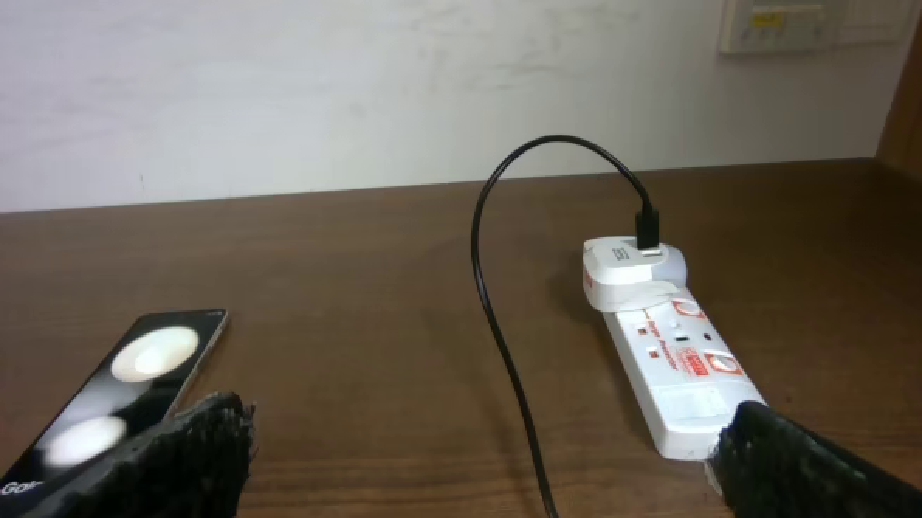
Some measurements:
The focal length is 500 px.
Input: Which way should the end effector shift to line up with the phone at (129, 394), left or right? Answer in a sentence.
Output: The side of the gripper that the phone at (129, 394) is on is the left.
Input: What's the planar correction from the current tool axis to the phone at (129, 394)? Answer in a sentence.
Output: To center the phone at (129, 394) on the tool axis, the gripper moves 23.9 cm to the left and 15.8 cm down.
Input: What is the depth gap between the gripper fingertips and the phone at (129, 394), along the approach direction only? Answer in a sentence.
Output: To be level with the phone at (129, 394), the gripper must still advance 18.1 cm.
